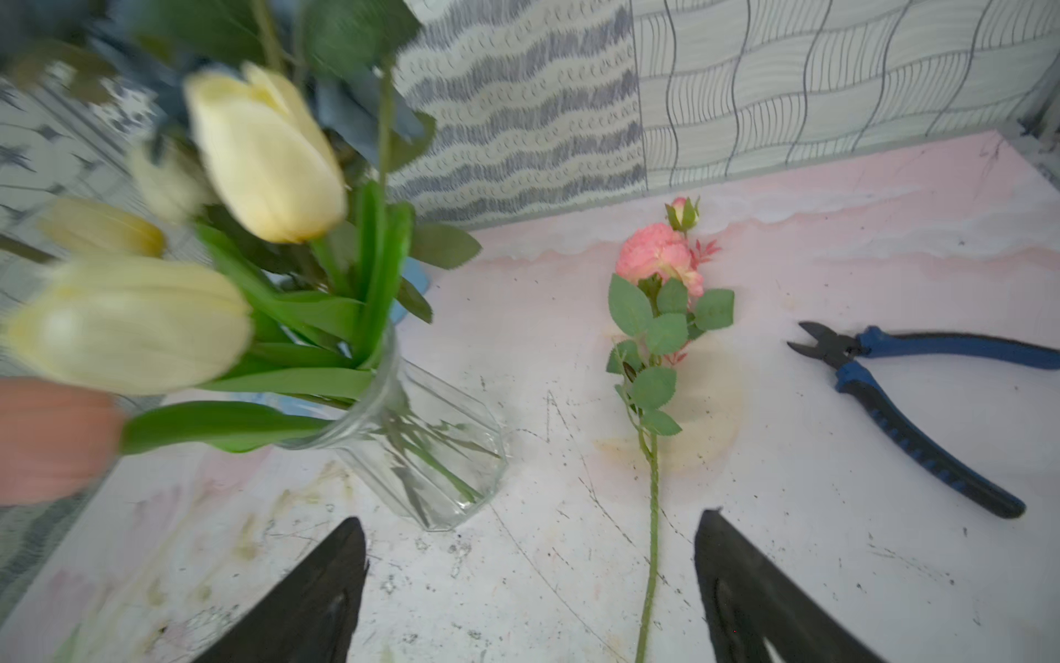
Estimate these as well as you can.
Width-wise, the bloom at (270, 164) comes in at 33 mm.
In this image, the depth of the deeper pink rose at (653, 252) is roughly 329 mm.
